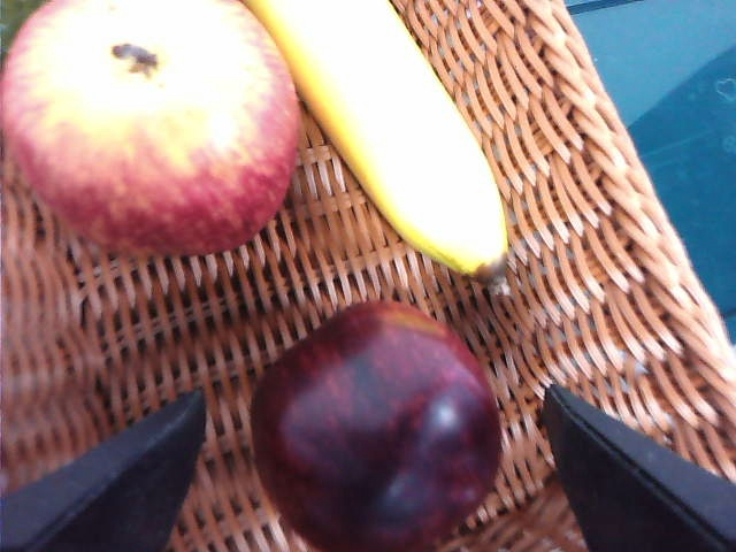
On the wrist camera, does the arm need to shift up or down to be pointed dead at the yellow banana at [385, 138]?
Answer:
Up
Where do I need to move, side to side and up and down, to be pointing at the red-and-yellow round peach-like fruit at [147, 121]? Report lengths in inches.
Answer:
2.0 in left and 2.5 in up
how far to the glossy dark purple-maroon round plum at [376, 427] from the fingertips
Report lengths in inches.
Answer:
About 0.7 in
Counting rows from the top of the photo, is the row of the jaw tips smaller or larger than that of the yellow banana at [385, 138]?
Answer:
Larger
